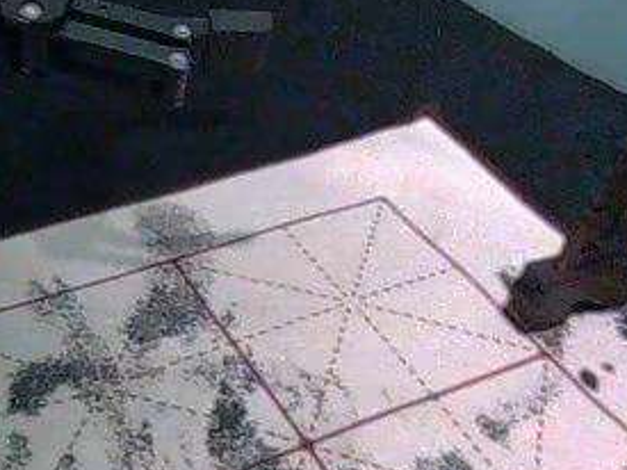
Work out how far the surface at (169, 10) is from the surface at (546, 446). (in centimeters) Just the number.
32.6
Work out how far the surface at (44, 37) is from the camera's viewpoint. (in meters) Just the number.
0.243
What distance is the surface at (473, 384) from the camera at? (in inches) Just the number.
12.3
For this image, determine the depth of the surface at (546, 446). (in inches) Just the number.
11.6
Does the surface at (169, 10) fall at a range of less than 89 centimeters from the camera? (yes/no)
yes
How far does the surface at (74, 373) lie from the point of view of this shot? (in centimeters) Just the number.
29.4
